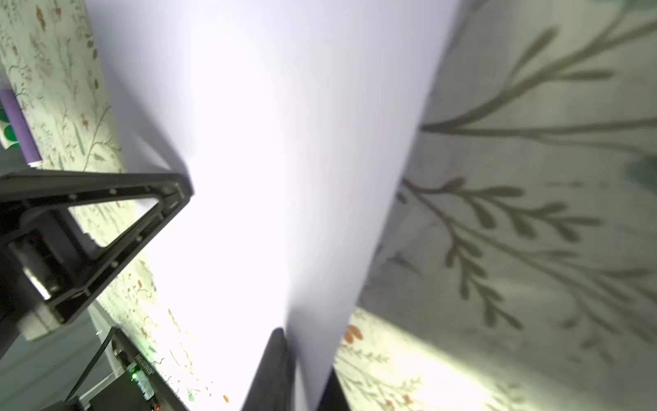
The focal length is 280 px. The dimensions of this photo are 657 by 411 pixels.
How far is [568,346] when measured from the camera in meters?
0.076

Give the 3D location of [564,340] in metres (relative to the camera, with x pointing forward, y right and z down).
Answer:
(0.076, 0.056, 0.030)

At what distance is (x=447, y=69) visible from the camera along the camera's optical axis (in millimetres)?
65

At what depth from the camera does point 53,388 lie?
1.725 ft

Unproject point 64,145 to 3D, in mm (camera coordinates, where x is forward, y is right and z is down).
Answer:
(254, -276, -58)

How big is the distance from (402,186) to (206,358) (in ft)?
0.700

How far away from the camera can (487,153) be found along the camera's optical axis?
6.8 cm

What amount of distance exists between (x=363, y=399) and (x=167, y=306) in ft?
0.616

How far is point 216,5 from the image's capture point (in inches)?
2.80

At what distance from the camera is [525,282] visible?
75 mm

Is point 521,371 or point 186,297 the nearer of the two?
point 521,371

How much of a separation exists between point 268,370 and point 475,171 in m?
0.071

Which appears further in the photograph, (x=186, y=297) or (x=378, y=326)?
(x=186, y=297)

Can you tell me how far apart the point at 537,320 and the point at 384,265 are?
0.039 metres

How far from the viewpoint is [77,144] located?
9.01 inches

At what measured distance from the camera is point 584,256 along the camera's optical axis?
6.7 cm
